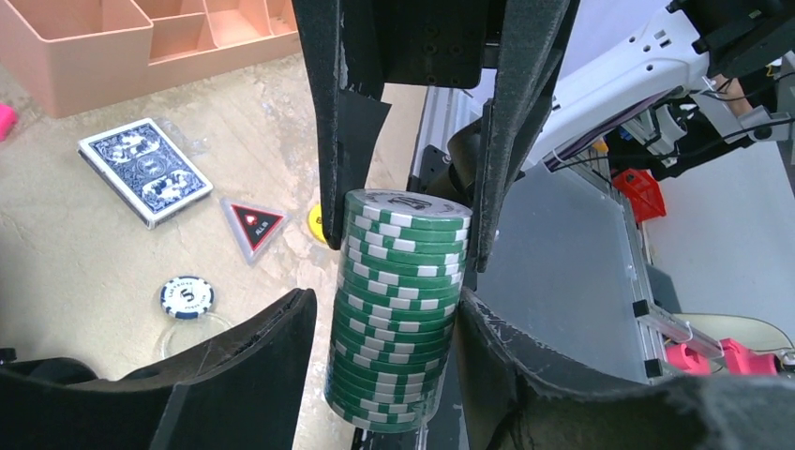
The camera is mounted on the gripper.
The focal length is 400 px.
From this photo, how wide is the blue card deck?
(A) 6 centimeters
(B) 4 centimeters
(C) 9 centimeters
C
